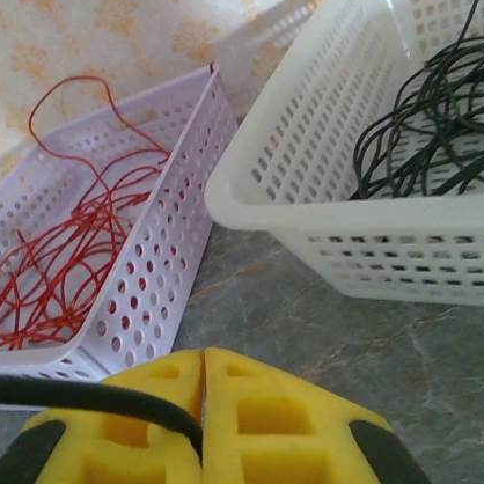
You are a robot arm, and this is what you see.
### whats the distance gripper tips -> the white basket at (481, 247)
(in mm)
The white basket at (481, 247) is 131 mm away.

